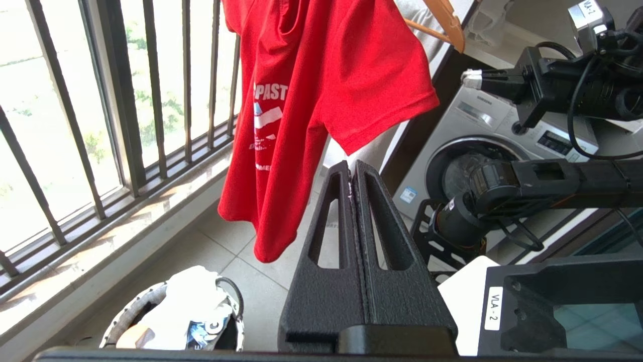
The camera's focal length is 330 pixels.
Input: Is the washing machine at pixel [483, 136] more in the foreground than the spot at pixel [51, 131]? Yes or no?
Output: no
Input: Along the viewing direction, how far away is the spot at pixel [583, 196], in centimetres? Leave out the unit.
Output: 46.6
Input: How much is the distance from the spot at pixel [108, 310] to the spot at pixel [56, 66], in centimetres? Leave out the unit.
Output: 87.0
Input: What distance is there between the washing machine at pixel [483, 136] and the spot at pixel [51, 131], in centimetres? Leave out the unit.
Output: 146.9
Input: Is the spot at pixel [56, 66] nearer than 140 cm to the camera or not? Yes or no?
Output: yes
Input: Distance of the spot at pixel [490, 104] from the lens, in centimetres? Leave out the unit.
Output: 129.8
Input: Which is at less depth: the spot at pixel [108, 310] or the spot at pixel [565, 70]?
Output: spot at pixel [565, 70]
